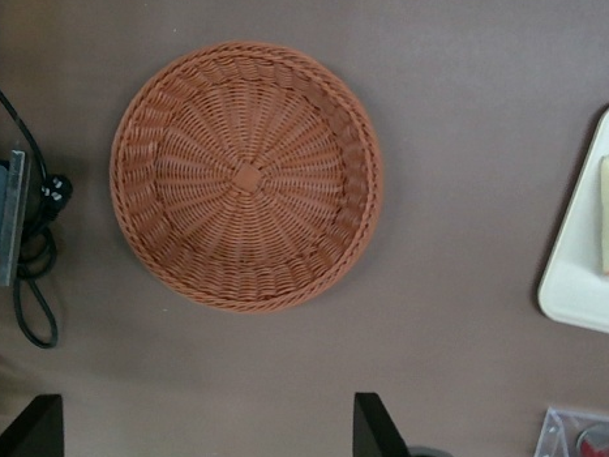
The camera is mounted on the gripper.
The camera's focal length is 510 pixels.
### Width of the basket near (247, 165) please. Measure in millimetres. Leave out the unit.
288

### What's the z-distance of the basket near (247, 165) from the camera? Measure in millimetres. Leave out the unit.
569

